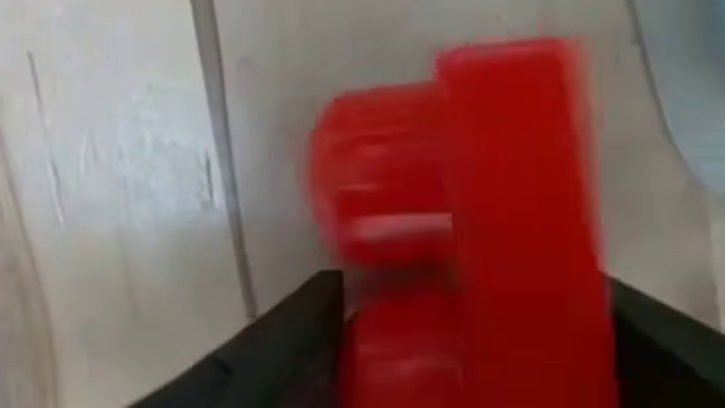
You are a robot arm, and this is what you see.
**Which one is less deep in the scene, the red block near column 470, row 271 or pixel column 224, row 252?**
The red block near column 470, row 271, it seems.

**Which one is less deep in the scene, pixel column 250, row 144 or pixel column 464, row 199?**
Pixel column 464, row 199, it seems.

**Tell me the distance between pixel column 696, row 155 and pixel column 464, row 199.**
They're about 6.1 cm apart.

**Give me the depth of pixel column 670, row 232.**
Close to 11.7 cm.

